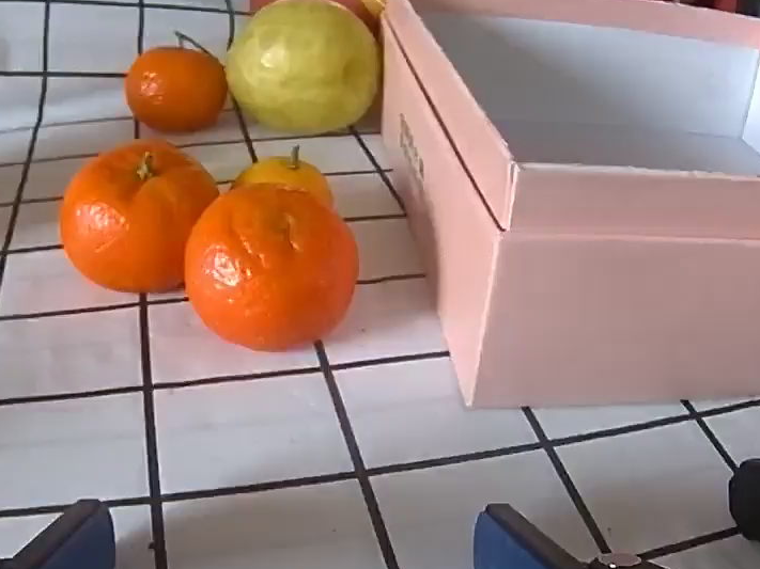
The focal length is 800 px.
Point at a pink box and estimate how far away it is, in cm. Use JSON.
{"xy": [627, 183], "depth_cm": 16.3}
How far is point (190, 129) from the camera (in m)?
0.343
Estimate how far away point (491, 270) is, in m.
0.179
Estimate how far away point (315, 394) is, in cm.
20.9
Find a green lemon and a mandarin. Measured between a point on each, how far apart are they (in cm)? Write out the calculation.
Green lemon: pixel (307, 62), depth ≈ 30.9 cm
Mandarin: pixel (272, 259), depth ≈ 20.1 cm
Offset in the image plane ≈ 9.1 cm
Depth offset = 30.9 - 20.1 = 10.8 cm
Distance = √(offset in the image plane² + depth offset²) = √(9.1² + 10.8²) = 14.1 cm
